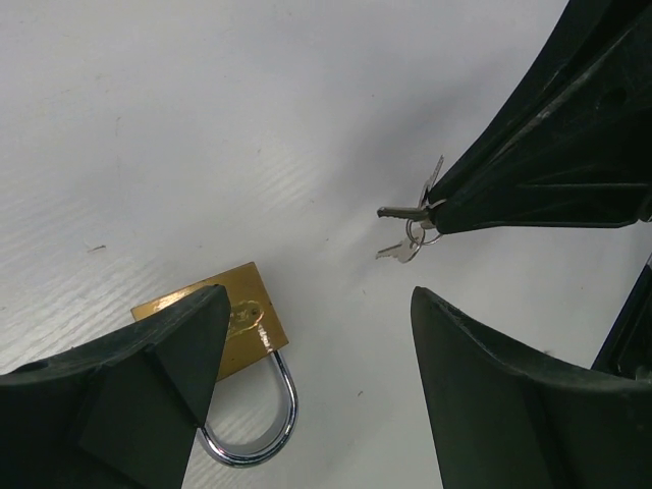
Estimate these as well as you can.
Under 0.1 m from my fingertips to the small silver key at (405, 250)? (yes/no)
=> Yes
